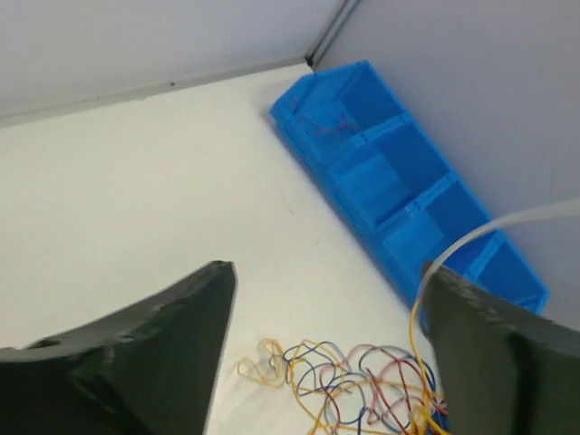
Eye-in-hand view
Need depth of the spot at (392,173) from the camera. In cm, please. Roughly 85.5 cm.
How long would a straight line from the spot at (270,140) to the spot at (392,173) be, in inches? Roughly 11.5 in.
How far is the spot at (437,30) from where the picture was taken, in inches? Roughly 28.2 in.
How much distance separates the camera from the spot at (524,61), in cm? Roughly 62.7 cm.
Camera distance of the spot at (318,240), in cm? Roughly 68.9 cm.
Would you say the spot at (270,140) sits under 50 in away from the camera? Yes.
